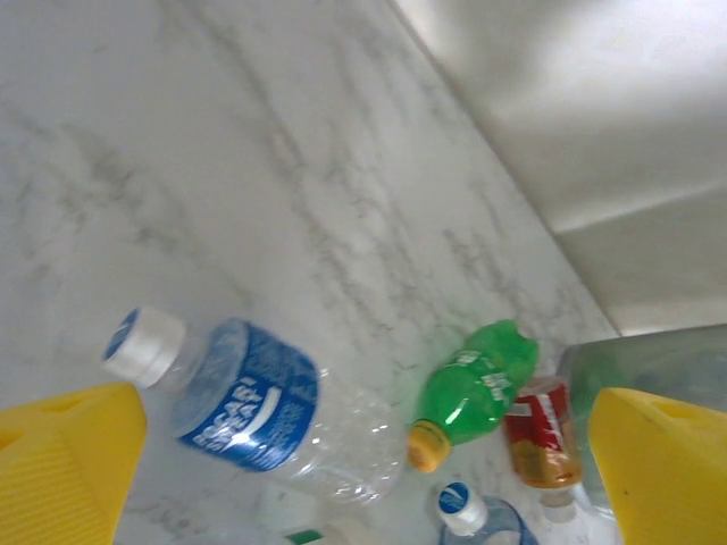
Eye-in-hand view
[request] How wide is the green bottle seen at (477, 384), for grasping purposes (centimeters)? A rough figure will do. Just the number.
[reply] 6
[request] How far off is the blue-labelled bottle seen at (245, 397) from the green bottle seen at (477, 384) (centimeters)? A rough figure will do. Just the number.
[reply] 20
